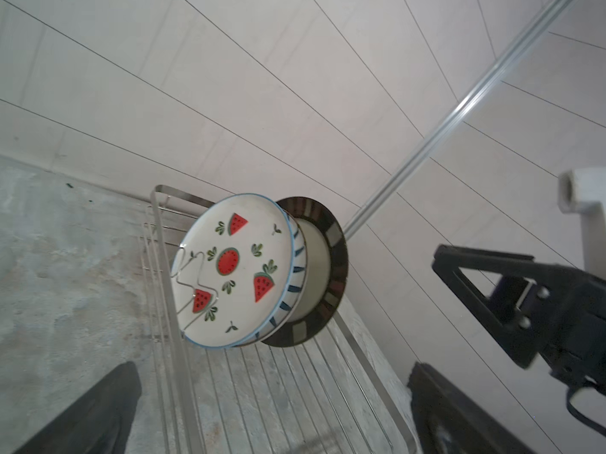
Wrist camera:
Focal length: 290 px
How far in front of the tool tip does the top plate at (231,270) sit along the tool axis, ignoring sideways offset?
265 mm more.
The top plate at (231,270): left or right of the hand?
Left, that's it.
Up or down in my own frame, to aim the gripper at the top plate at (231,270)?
You'd move down.
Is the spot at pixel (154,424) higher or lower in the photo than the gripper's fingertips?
The spot at pixel (154,424) is lower in the photo.
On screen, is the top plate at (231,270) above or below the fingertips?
The top plate at (231,270) appears above the fingertips in the image.
